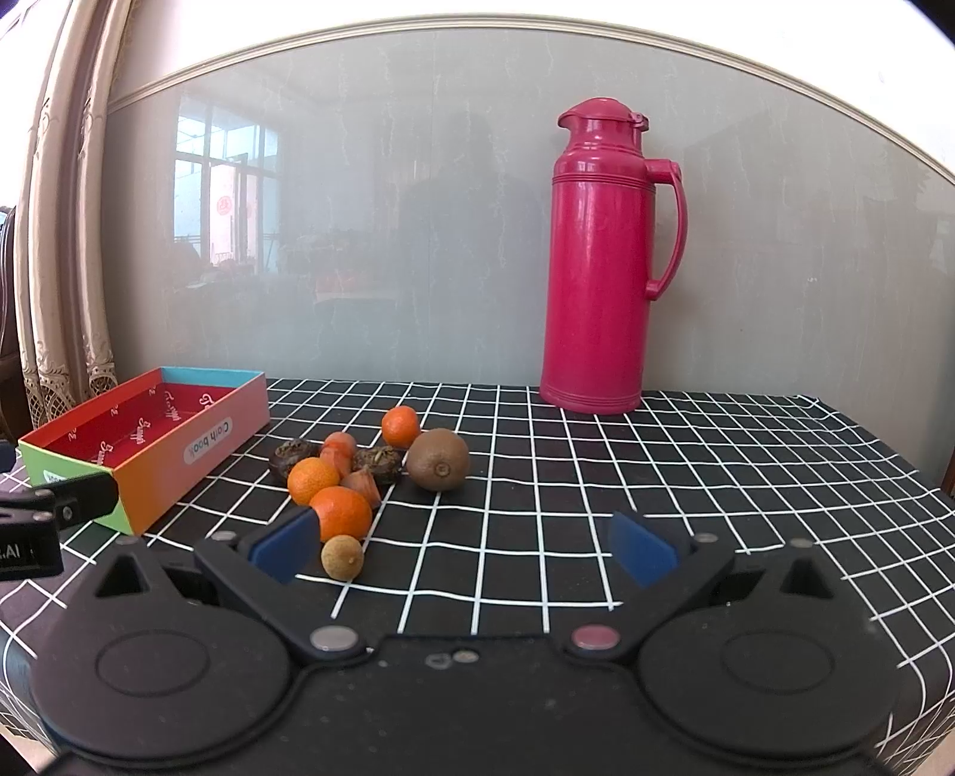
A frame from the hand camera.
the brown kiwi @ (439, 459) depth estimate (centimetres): 34
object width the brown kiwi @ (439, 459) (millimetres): 50
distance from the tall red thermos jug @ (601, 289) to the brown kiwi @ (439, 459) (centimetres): 29
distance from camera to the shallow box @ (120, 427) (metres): 0.40
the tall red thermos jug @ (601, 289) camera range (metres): 0.49
